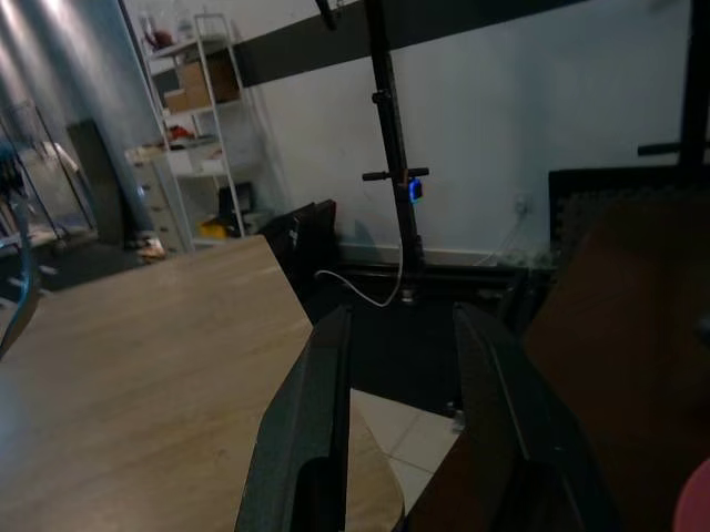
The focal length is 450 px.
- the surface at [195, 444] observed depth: 0.34 m
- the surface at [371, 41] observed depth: 1.30 m
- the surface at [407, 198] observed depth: 1.45 m
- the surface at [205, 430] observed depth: 0.35 m
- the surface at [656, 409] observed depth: 0.31 m
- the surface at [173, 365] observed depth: 0.45 m
